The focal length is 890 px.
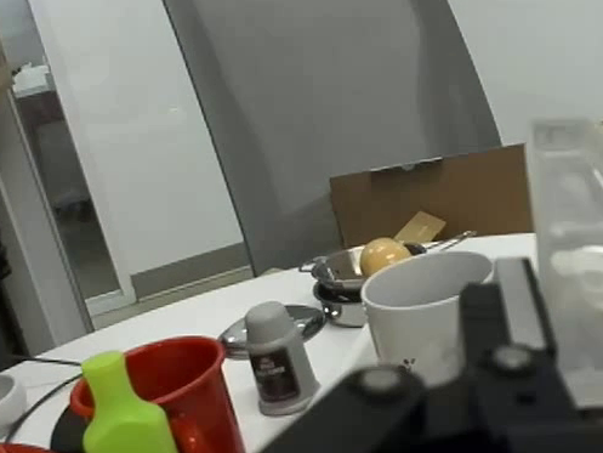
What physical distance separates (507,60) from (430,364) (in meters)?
1.70

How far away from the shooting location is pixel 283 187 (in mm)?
1178

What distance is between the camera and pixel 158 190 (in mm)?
2299

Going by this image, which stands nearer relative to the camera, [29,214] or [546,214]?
[546,214]

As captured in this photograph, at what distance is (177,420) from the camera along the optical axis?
50.7 centimetres

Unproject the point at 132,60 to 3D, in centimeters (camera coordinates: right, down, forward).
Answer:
(-38.5, -38.7, 214.7)

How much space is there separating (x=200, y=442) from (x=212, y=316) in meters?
0.32

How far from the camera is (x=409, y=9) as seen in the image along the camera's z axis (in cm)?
124.4

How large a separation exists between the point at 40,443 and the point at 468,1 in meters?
1.73

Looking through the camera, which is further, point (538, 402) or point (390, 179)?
point (390, 179)

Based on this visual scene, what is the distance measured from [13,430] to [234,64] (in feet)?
1.94

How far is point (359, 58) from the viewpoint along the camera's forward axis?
1.21 metres

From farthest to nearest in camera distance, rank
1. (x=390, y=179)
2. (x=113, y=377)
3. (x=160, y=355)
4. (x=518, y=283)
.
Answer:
(x=390, y=179), (x=160, y=355), (x=113, y=377), (x=518, y=283)

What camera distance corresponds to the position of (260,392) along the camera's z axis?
638 mm

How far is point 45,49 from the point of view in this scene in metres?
2.10

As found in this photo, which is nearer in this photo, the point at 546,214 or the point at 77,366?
the point at 546,214

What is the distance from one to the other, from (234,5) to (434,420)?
1.08 m

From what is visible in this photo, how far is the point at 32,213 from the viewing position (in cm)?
152.4

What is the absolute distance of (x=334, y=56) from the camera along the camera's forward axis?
47.29 inches

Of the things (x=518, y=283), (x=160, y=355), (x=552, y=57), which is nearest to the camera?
(x=518, y=283)

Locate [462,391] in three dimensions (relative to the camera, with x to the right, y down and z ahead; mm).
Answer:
(23, 24, 126)

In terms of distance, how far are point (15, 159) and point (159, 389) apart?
101.9 cm

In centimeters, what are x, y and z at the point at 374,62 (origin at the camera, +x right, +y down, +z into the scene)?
(10.1, -22.5, 122.0)
